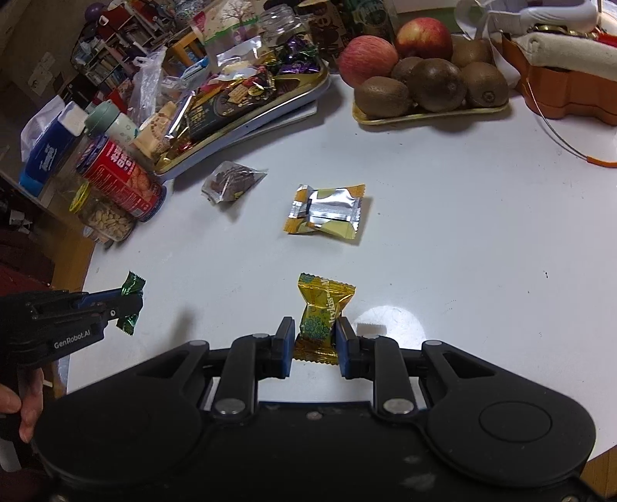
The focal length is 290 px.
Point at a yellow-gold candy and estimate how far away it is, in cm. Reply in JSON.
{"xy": [323, 309], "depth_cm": 14.5}
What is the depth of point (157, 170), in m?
0.38
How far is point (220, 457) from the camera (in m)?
0.04
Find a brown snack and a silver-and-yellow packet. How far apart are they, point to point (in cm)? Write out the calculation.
Brown snack: pixel (231, 182), depth ≈ 32.1 cm
Silver-and-yellow packet: pixel (326, 211), depth ≈ 26.0 cm
Difference in the image plane ≈ 11.7 cm
Depth difference = 32.1 - 26.0 = 6.1 cm
Total distance = sqrt(difference in the image plane^2 + depth difference^2) = sqrt(11.7^2 + 6.1^2) = 13.2 cm
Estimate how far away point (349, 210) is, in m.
0.25
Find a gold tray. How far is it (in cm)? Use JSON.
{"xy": [247, 128], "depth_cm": 35.4}
